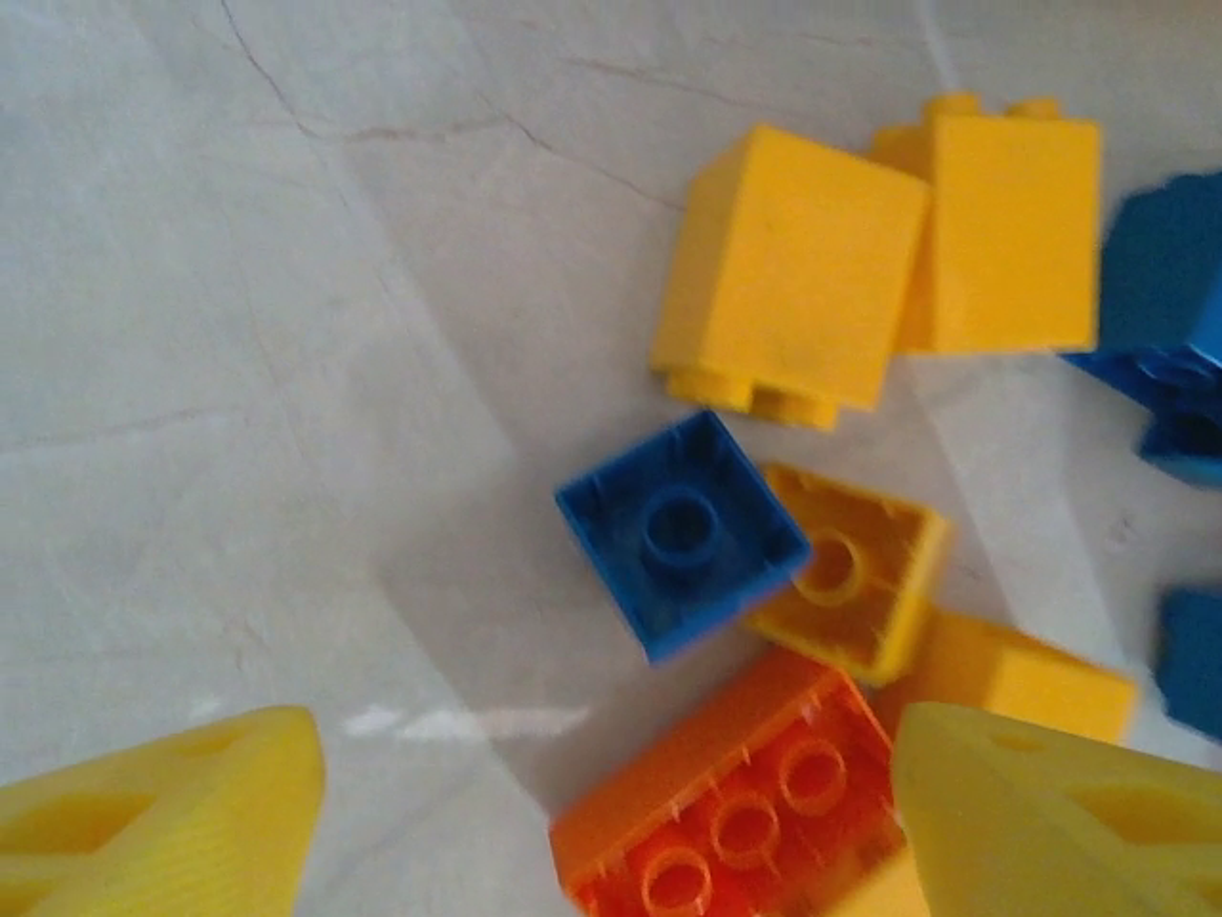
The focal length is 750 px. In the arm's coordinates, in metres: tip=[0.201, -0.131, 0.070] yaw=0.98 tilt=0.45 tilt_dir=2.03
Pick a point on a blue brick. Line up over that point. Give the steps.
Blue brick: pixel (680, 530)
Going straight down, the gripper lands at: (537, 624)
Error right in the image ≈ 0.021 m
Error up in the image ≈ 0.020 m
Image right, in the arm's axes = (cos(yaw), sin(yaw)) = (cos(0.98), sin(0.98)) = (0.557, 0.830)
Image up, in the arm's axes = (-sin(yaw), cos(yaw)) = (-0.830, 0.557)
Move = error right × image right + error up × image up = 0.021 × (0.557, 0.830) + 0.020 × (-0.830, 0.557) = (-0.005, 0.029) m
Goal = tip + move = (0.201, -0.131) + (-0.005, 0.029) = (0.196, -0.102) m
Length of the move = √((-0.005)² + 0.029²) = 0.029 m
Already lined up (within 0.02 m)? 0.029 ≥ 0.02, so no
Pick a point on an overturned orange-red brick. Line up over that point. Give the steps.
Overturned orange-red brick: pixel (737, 803)
Going straight down, the gripper lands at: (537, 624)
Error right in the image ≈ 0.032 m
Error up in the image ≈ -0.030 m
Image right, in the arm's axes = (cos(yaw), sin(yaw)) = (cos(0.98), sin(0.98)) = (0.557, 0.830)
Image up, in the arm's axes = (-sin(yaw), cos(yaw)) = (-0.830, 0.557)
Move = error right × image right + error up × image up = 0.032 × (0.557, 0.830) + (-0.030) × (-0.830, 0.557) = (0.043, 0.010) m
Goal = tip + move = (0.201, -0.131) + (0.043, 0.010) = (0.244, -0.121) m
Length of the move = √(0.043² + 0.010²) = 0.044 m
Already lined up (within 0.02 m)? 0.044 ≥ 0.02, so no
